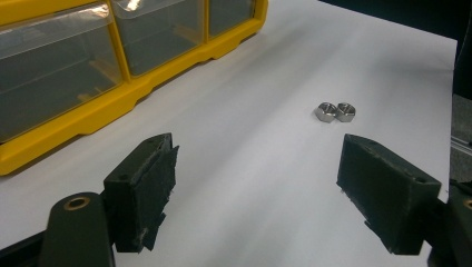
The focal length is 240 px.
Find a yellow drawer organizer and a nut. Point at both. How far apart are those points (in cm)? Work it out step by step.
Yellow drawer organizer: pixel (90, 52), depth: about 20.7 cm
Nut: pixel (325, 112), depth: about 27.3 cm
Difference in the image plane: about 23.2 cm
Depth difference = 27.3 - 20.7 = 6.6 cm
Total distance = sqrt(difference in the image plane^2 + depth difference^2) = sqrt(23.2^2 + 6.6^2) = 24.1 cm
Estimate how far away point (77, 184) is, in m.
0.20
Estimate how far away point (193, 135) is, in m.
0.25
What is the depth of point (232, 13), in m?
0.34
